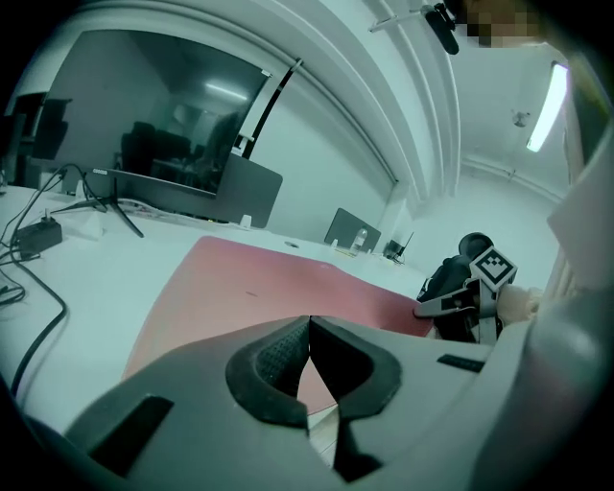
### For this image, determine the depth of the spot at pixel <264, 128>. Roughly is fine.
about 0.66 metres

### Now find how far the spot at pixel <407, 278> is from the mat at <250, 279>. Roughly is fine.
about 1.09 metres

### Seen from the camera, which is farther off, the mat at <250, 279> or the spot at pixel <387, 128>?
the spot at pixel <387, 128>

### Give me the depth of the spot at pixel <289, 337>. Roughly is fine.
about 0.08 metres

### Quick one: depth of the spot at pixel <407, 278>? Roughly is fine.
about 0.94 metres

